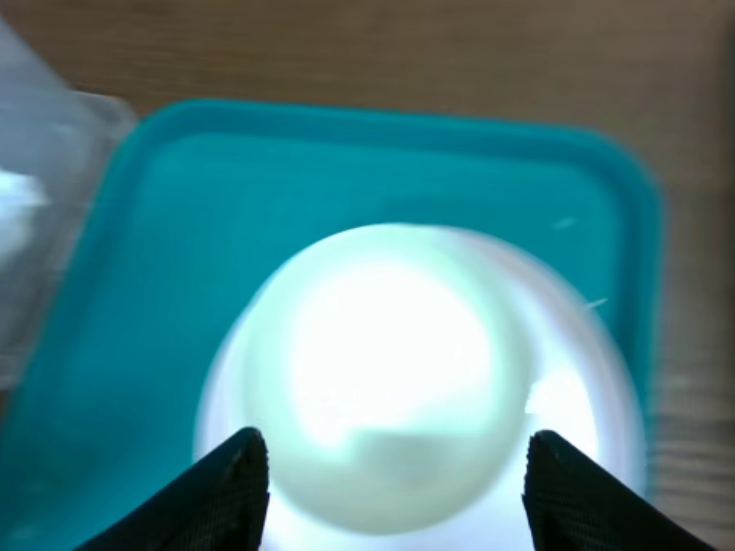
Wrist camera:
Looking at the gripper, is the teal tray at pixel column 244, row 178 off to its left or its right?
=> Left, that's it.
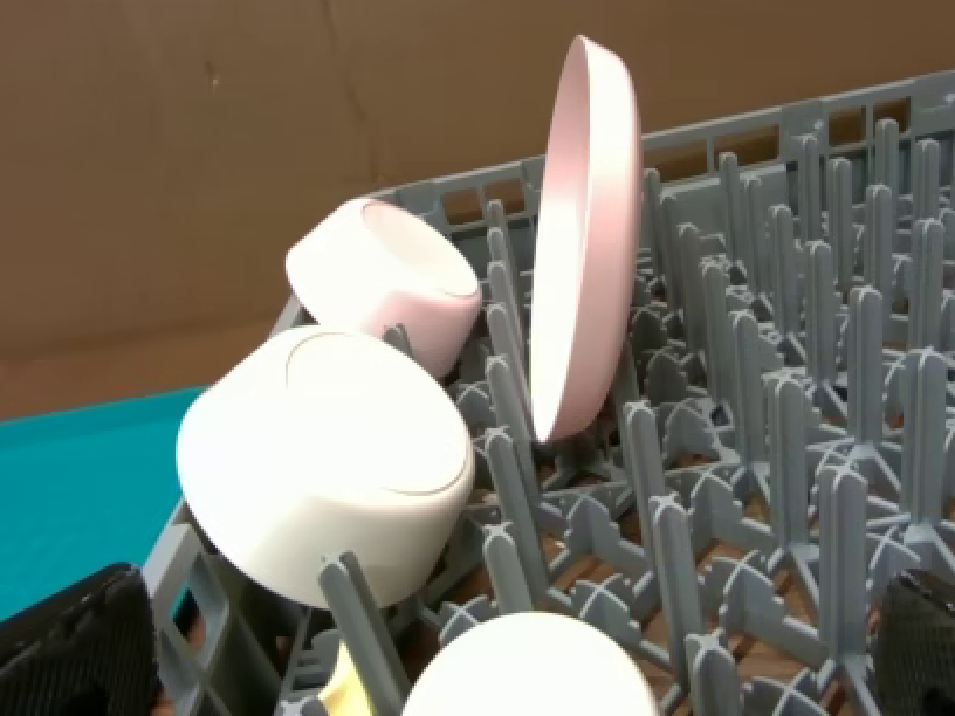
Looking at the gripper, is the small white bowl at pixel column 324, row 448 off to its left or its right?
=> Left, that's it.
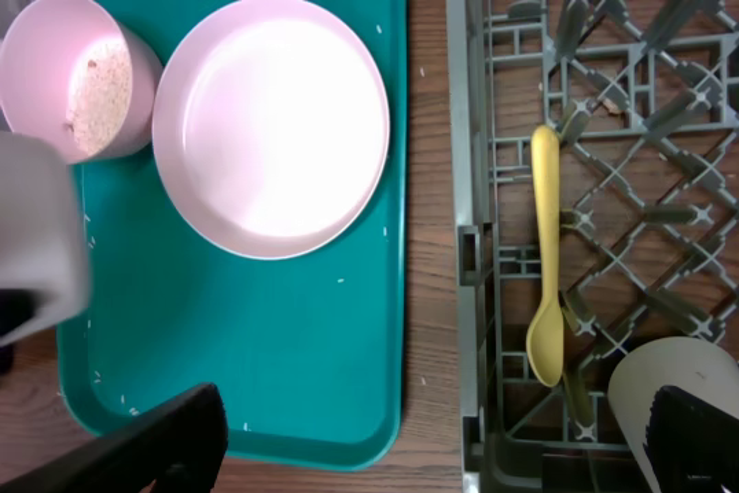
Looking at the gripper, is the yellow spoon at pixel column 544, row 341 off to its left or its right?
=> Right, that's it.
